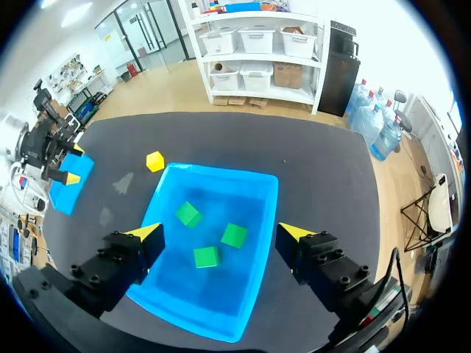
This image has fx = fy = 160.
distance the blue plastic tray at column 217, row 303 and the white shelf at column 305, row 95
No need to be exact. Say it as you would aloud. One hundred sixty-two centimetres.
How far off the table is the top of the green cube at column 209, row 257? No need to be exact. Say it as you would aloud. Four centimetres.
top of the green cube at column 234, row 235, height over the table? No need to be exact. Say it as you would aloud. Three centimetres.
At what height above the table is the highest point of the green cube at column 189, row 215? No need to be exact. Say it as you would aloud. Four centimetres.
